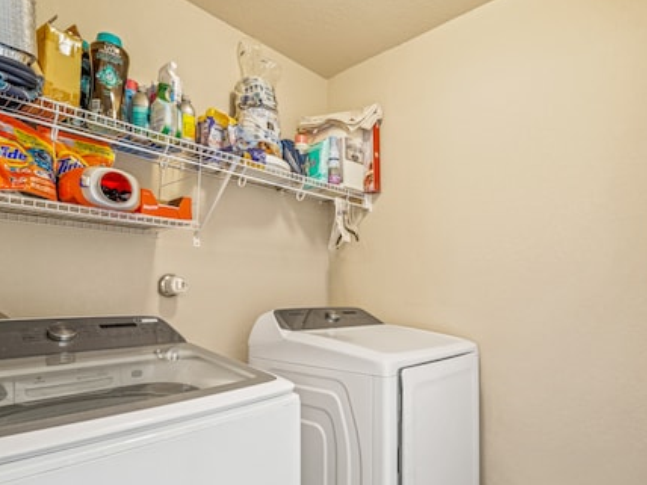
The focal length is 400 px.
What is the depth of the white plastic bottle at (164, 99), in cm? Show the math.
Edge pixels: (169, 61), (165, 135)
True span ~ 27.4 cm
Apparent span = sqrt((169 - 165)**2 + (135 - 61)**2) = 74 px
Distance = focal length * true span / apparent span = 400 * 27.4 / 74 = 148.1 cm
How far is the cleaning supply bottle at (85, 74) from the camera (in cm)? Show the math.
Edge pixels: (86, 41), (85, 109)
True span ~ 22.9 cm
Apparent span = sqrt((86 - 85)**2 + (109 - 41)**2) = 68 px
Distance = focal length * true span / apparent span = 400 * 22.9 / 68 = 134.7 cm
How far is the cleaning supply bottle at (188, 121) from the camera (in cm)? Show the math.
Edge pixels: (187, 96), (189, 140)
True span ~ 17.5 cm
Apparent span = sqrt((189 - 187)**2 + (140 - 96)**2) = 44 px
Distance = focal length * true span / apparent span = 400 * 17.5 / 44 = 159.1 cm
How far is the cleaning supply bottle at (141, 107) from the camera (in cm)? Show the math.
Edge pixels: (141, 87), (139, 127)
True span ~ 14.2 cm
Apparent span = sqrt((141 - 139)**2 + (127 - 87)**2) = 40 px
Distance = focal length * true span / apparent span = 400 * 14.2 / 40 = 142.0 cm
